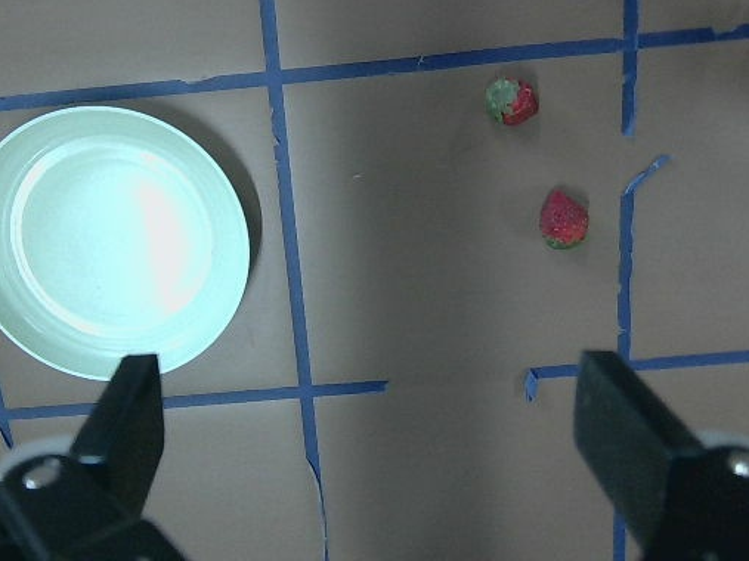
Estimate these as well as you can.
1. 500 mm forward along the gripper axis — would that still leave it short of the plate near (107, 242)?
No
2. sideways move needed to align with the plate near (107, 242)? In mm, please. Roughly is fine.
168 mm left
